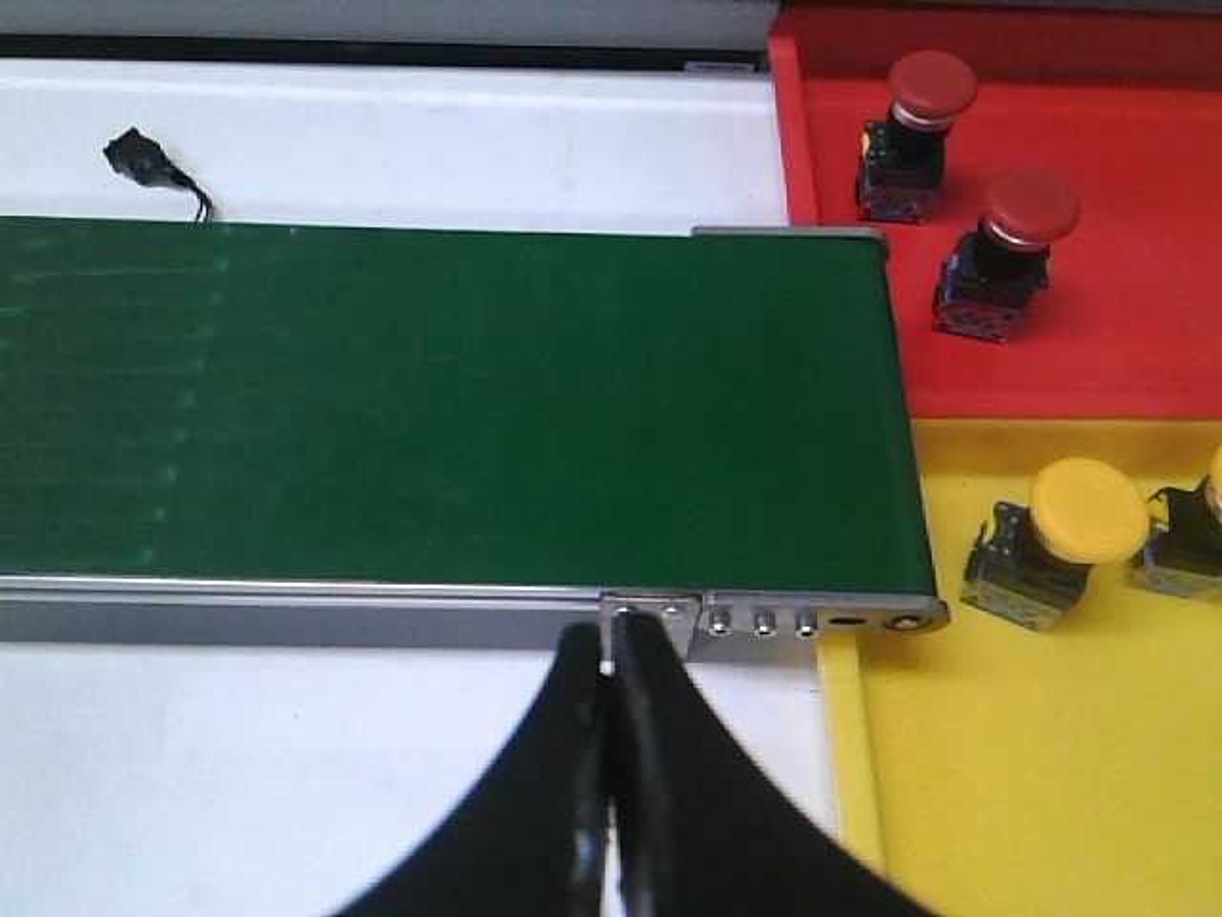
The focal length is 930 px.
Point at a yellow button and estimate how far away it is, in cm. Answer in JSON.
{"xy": [1089, 511], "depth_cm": 30.2}
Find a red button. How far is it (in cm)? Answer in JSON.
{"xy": [930, 81], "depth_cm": 40.1}
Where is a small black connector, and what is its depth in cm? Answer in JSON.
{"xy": [138, 157], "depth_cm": 46.3}
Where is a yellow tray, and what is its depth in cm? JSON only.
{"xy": [1024, 772], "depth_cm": 33.6}
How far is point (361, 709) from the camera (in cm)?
34.7
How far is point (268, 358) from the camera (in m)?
0.342
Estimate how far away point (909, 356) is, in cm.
42.4
